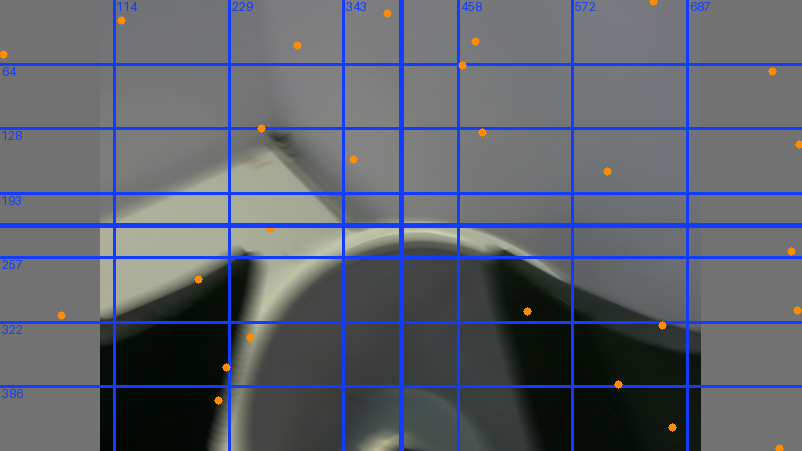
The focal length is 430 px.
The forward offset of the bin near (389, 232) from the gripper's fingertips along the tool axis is 112 mm.
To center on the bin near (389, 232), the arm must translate right.
